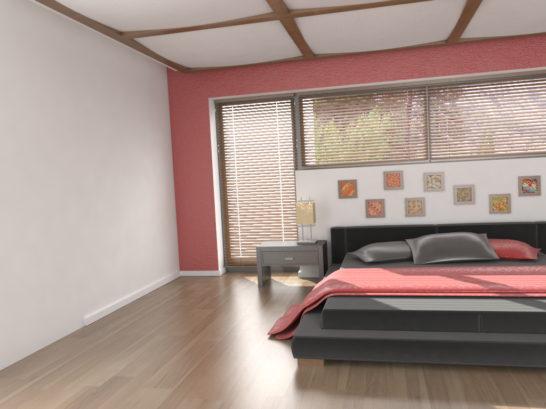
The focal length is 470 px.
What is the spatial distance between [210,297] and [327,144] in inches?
86.8

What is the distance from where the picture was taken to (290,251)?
16.0 feet

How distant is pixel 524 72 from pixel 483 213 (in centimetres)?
153

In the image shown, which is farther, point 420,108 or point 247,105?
point 247,105

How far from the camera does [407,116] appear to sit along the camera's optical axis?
5.22 metres

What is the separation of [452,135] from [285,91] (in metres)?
1.89

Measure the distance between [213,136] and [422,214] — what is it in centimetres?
254

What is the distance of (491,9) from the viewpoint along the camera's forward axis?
368 centimetres

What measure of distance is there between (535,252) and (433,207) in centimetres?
108

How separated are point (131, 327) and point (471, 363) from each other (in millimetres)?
2519

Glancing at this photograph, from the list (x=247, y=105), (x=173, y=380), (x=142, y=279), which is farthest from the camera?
(x=247, y=105)

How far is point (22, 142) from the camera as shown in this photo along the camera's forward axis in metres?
3.30

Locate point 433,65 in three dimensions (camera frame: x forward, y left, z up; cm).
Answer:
(494, -168, 146)

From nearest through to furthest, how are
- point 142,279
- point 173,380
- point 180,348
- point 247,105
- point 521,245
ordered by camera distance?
point 173,380, point 180,348, point 521,245, point 142,279, point 247,105

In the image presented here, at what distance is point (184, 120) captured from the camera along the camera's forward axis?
5.60 metres

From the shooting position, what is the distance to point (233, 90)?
5438mm

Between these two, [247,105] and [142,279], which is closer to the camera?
[142,279]

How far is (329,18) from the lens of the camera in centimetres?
372

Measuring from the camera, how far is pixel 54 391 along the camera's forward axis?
106 inches

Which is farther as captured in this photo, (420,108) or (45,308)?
(420,108)

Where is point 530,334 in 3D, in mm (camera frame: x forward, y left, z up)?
(2664, -1450, -735)

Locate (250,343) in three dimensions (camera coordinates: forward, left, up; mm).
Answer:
(3285, 154, -969)

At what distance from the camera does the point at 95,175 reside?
13.5ft
